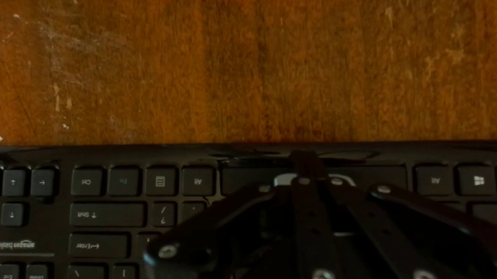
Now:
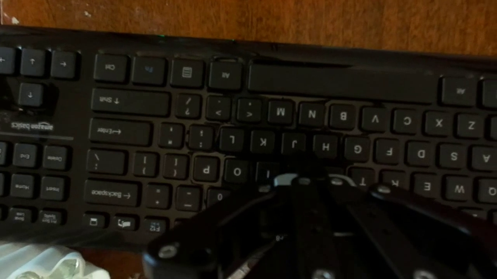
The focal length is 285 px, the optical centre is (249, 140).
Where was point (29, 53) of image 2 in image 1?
[10, 174]
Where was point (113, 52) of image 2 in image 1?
[89, 165]
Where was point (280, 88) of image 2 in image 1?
hidden
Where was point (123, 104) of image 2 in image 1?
[100, 218]
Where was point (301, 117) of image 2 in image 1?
hidden
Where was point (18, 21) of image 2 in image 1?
[1, 138]
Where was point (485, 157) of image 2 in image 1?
hidden
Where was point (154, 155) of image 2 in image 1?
[133, 267]
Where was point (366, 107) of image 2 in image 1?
hidden
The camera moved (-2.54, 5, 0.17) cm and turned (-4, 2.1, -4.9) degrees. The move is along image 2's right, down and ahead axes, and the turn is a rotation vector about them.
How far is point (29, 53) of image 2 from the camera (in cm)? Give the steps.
In image 1: (10, 174)
Lens distortion: small
Without the rotation = (10, 174) rotated by (4, -2.1, 4.9) degrees = (-9, 133)
Parallax in y = 133 - 53 = 80 px
Pixels from centre = 133 - 140 = -7 px
Depth = (focal length * move down - pixels from centre * move ahead) / parallax = (285 * 5 - (-7) * 0.17) / 80 = (1425 - (-1.19)) / 80 = 1426.19 / 80 = 17.8 cm
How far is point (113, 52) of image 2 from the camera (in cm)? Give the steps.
In image 1: (89, 165)
Lens distortion: small
Without the rotation = (89, 165) rotated by (4, -2.1, 4.9) degrees = (75, 131)
Parallax in y = 131 - 52 = 79 px
Pixels from centre = 131 - 140 = -9 px
Depth = (focal length * move down - pixels from centre * move ahead) / parallax = (285 * 5 - (-9) * 0.17) / 79 = (1425 - (-1.53)) / 79 = 1426.53 / 79 = 18.1 cm
